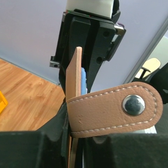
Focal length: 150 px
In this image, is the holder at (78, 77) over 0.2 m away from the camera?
No

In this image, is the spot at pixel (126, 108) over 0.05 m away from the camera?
Yes

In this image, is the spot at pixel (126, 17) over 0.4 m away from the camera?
Yes

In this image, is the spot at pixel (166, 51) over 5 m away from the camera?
No

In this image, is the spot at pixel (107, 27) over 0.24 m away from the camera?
No

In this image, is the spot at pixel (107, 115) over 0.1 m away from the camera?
No

